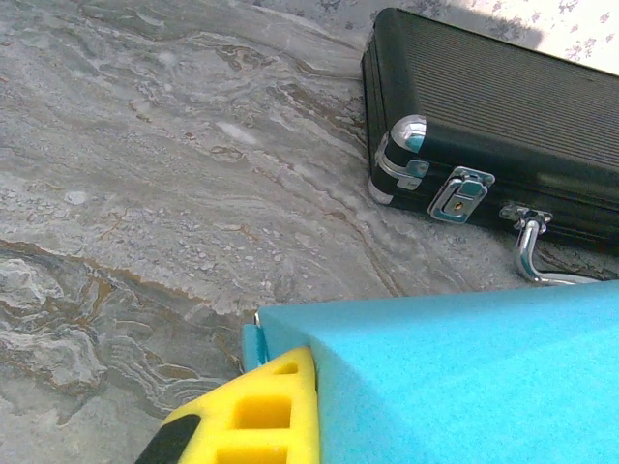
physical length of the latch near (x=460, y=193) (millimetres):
38
